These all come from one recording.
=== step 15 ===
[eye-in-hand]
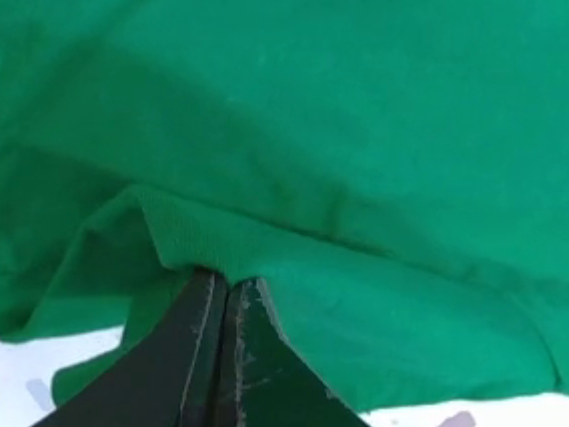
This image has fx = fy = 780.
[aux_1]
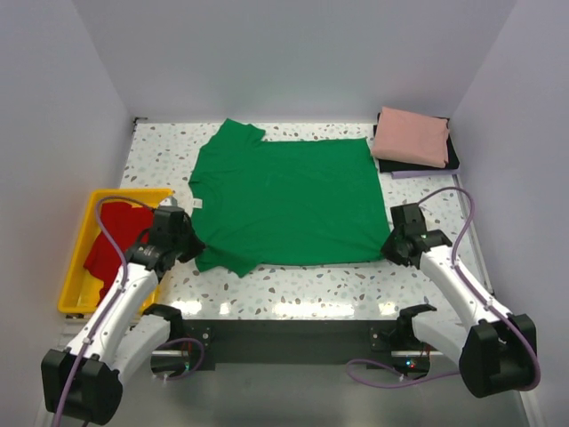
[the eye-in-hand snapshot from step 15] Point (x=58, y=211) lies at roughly 0.21 m from the camera.
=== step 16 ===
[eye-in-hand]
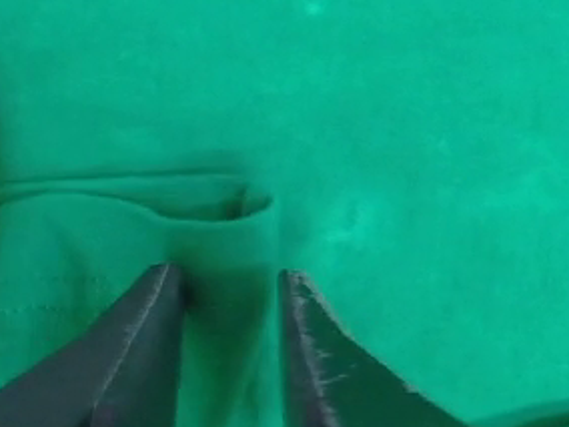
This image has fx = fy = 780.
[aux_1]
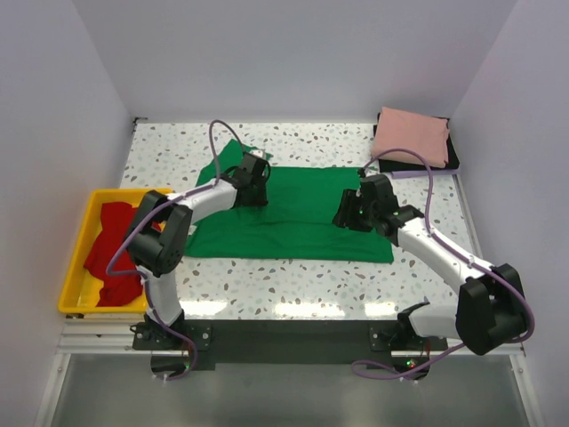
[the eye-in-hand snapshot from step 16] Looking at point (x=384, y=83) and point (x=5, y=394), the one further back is point (x=384, y=83).
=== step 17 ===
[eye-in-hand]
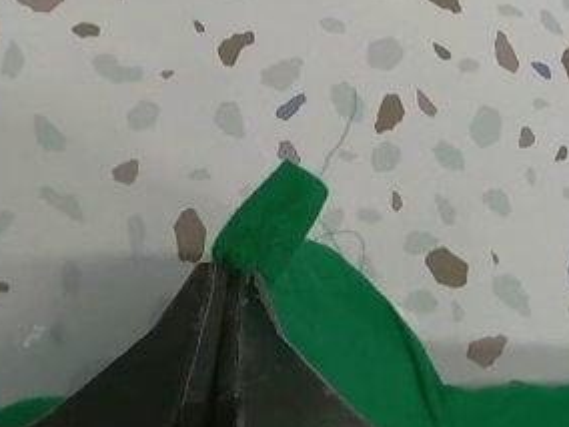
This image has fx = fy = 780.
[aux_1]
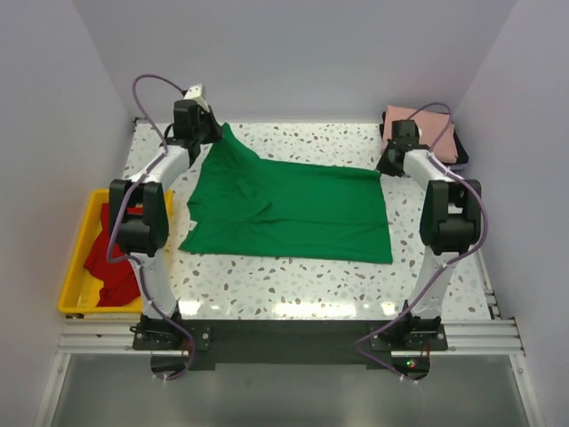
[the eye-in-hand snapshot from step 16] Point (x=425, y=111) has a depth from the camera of 0.17 m.
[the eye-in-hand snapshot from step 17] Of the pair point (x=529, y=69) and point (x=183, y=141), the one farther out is point (x=529, y=69).
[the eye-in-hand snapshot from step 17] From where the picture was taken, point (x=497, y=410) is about 0.33 m away.
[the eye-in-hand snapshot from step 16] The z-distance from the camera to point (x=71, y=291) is 0.16 m.
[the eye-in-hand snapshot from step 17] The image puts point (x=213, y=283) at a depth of 0.13 m.
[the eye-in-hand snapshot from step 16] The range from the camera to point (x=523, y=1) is 0.17 m.
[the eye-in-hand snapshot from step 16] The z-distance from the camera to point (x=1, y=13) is 0.15 m.
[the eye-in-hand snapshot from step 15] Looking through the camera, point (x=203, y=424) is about 0.08 m away.
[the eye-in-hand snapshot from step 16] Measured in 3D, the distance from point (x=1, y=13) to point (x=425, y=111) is 0.09 m.
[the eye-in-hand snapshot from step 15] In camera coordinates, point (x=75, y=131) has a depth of 0.21 m.
